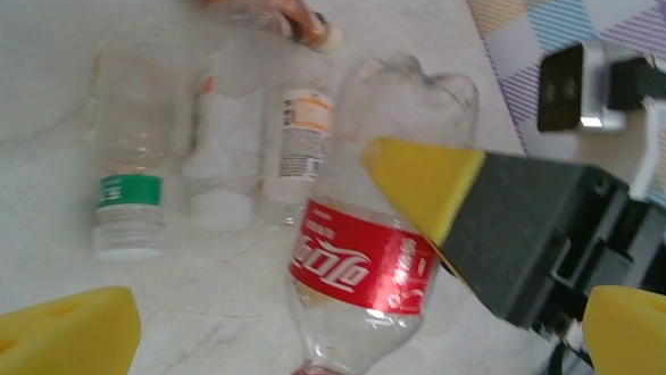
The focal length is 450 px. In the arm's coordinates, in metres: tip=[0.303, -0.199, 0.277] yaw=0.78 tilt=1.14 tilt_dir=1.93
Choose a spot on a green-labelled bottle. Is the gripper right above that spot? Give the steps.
Green-labelled bottle: at (125, 151)
Going straight down, the gripper lands at: (65, 366)
Error right in the image ~ -0.004 m
Error up in the image ~ 0.135 m
Image right, in the arm's axes = (cos(yaw), sin(yaw)) = (cos(0.78), sin(0.78)) = (0.711, 0.703)
Image up, in the arm's axes = (-sin(yaw), cos(yaw)) = (-0.703, 0.711)
Move = error right * image right + error up * image up = -0.004 * (0.711, 0.703) + 0.135 * (-0.703, 0.711) = (-0.098, 0.093) m
Target = tip + move = (0.303, -0.199) + (-0.098, 0.093) = (0.205, -0.106) m
Distance to move = sqrt((-0.098)**2 + 0.093**2) = 0.135 m
Lined up (within 0.02 m)? 0.135 >= 0.02, so no
